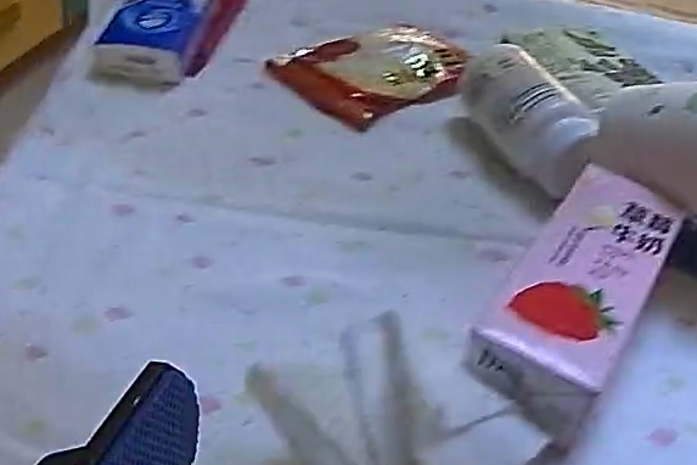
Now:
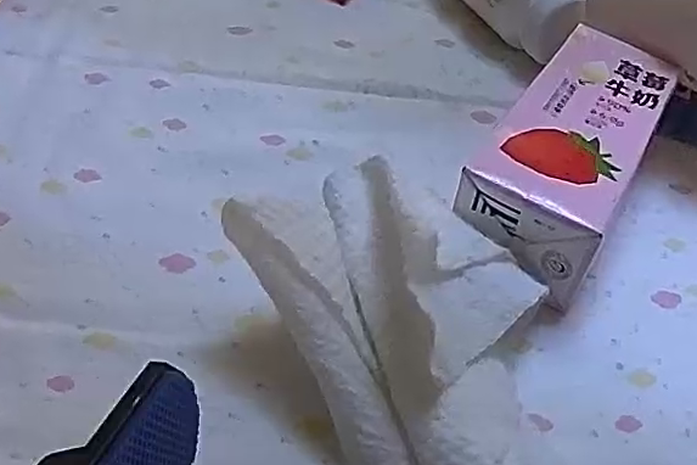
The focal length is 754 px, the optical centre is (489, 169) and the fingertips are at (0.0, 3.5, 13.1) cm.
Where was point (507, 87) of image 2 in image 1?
[518, 221]
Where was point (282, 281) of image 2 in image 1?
[302, 437]
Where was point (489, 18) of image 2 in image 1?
[503, 148]
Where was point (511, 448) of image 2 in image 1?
out of view
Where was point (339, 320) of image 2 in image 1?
out of view
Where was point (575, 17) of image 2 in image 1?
[586, 155]
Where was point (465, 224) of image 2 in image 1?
[472, 379]
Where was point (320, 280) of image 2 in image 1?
[337, 440]
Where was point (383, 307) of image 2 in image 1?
[395, 461]
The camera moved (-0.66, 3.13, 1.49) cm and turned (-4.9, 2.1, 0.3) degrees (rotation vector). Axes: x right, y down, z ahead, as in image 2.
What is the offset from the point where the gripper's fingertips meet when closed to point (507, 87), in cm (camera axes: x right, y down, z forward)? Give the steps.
In image 1: (518, 221)
Lens distortion: small
Corrected for the turn = (518, 221) rotated by (4.9, -2.1, -0.3) degrees = (490, 156)
Disparity in y = 156 - 87 = 69 px
Pixels from centre = 156 - 169 = -13 px
Depth = (focal length * move down - pixels from centre * move ahead) / disparity = (754 * 3.13 - (-13) * 1.49) / 69 = (2360.02 - (-19.37)) / 69 = 2379.39 / 69 = 34.5 cm
Right of the camera = (x - centre x) * depth / focal length = (507 - 489) * 34.5 / 754 = 0.8 cm
Down from the camera = (y - centre y) * depth / focal length = (87 - 169) * 34.5 / 754 = -3.8 cm
Offset = (right, down, depth) - fingertips = (0.8, -3.8, 34.5) - (0.0, 3.5, 13.1) = (0.8, -7.3, 21.4) cm
Would closing now pinch that exact spot? no
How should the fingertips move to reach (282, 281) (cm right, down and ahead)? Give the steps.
In image 1: (302, 437)
Lens distortion: too large to triangulate
Depth ≈ 19.0 cm
Right of the camera ≈ -5.4 cm
Down from the camera ≈ 2.9 cm
Offset = (right, down, depth) - fingertips = (-5.4, 2.9, 19.0) - (0.0, 3.5, 13.1) = (-5.4, -0.6, 5.9) cm
Would closing now pinch that exact spot? no
